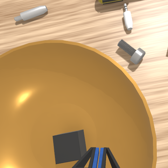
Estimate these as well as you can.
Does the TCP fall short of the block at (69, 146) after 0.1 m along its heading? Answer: no
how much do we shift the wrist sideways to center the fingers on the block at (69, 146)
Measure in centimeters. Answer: Probably 3.4 cm to the left.
